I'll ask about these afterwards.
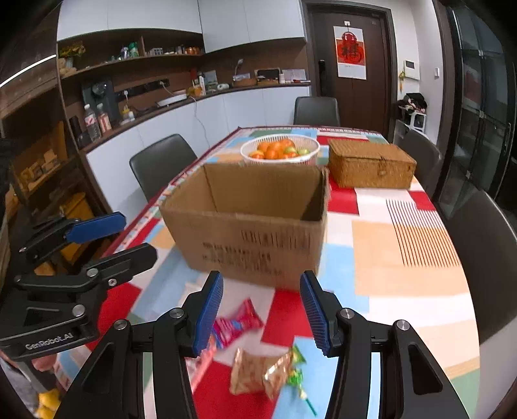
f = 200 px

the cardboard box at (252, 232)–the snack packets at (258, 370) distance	17 cm
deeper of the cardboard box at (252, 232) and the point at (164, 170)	the point at (164, 170)
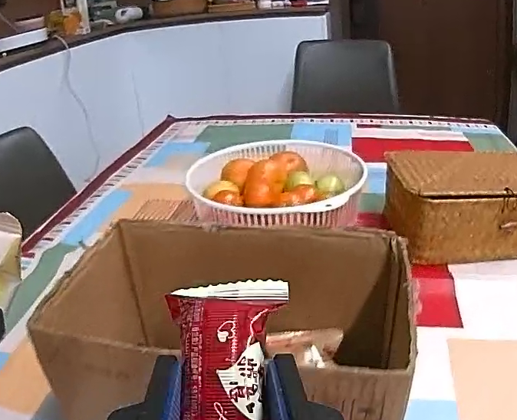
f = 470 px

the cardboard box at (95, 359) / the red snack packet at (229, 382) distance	18 cm
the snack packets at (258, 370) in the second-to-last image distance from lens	19 cm
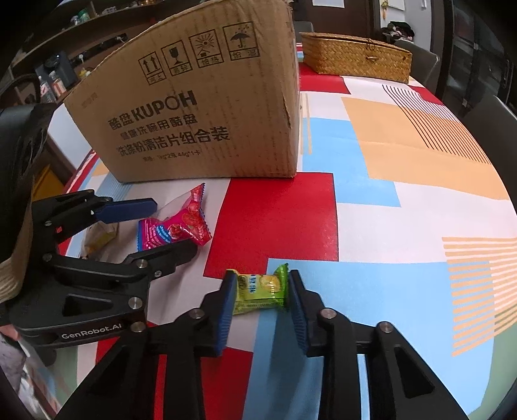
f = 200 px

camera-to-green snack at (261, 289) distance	11 cm
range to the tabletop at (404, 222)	13 cm
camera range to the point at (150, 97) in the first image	134 cm
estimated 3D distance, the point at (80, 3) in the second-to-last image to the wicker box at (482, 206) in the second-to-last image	175 cm
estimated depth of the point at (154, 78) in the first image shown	129 cm
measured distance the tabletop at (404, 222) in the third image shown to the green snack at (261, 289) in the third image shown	12 cm
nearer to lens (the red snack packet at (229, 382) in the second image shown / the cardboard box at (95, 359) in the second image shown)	the red snack packet
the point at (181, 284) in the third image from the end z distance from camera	34 cm
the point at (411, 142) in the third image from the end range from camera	64 cm
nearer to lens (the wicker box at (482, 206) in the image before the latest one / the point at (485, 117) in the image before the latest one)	the wicker box at (482, 206) in the image before the latest one
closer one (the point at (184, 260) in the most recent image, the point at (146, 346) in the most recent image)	the point at (146, 346) in the most recent image
